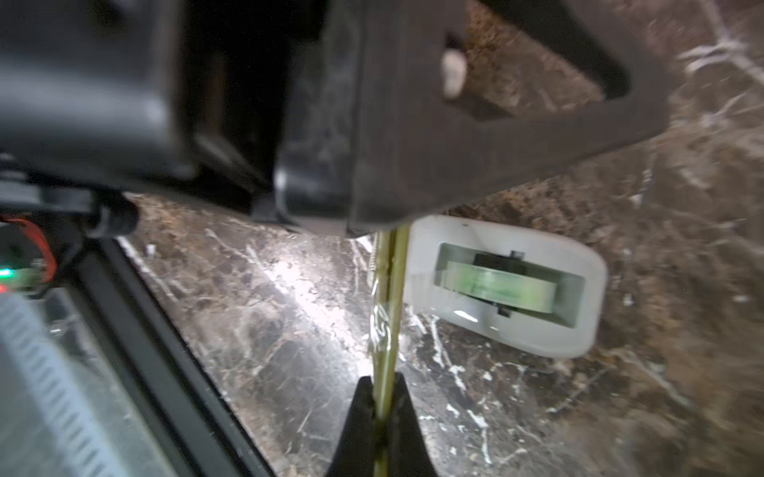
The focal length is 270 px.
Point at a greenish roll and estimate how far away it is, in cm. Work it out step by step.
Pixel: (515, 290)
Endpoints: (495, 302), (502, 271)
Span in the image = √((502 - 495)² + (302 - 271)²) = 32 px
Real span ≈ 1.4 cm
Distance from the camera = focal length × real span / span in the image = 270 × 1.4 / 32 = 11.8 cm
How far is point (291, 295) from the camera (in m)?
0.196
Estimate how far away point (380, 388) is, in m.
0.077
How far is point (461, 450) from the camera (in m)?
0.169
